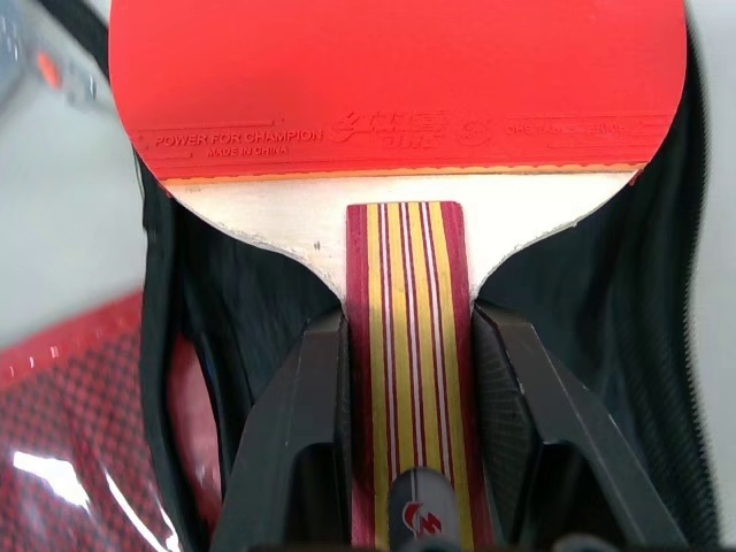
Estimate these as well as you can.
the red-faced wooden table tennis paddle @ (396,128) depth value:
10.3cm
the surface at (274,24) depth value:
10.5cm
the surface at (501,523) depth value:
6.9cm
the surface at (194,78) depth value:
10.5cm
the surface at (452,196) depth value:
10.0cm
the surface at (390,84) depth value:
10.4cm
